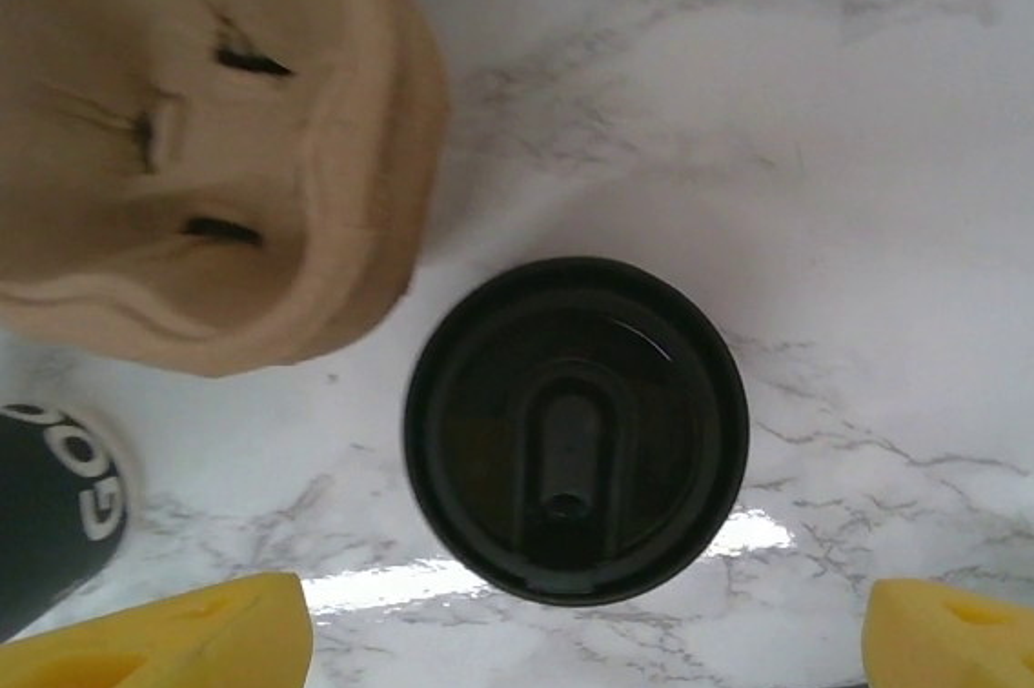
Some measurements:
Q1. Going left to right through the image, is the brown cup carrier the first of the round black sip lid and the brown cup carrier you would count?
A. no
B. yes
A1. B

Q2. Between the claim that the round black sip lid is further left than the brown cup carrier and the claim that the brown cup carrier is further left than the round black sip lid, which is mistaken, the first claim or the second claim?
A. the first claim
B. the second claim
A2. A

